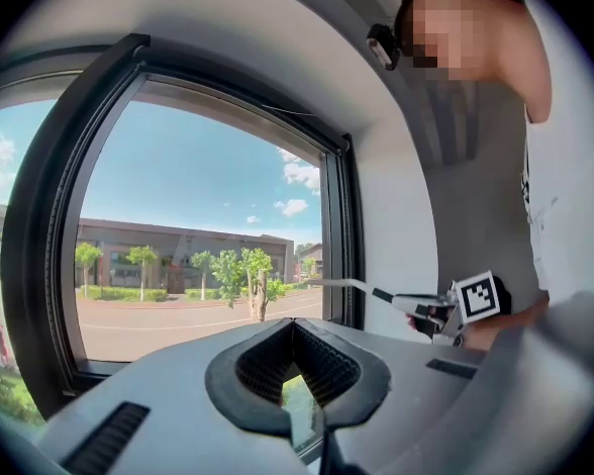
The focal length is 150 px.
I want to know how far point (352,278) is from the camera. It's about 553 mm away.
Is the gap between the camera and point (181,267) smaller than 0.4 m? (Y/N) Y.
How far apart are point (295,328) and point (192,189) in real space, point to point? Somewhere around 370 mm.
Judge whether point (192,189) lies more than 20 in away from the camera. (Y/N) N.
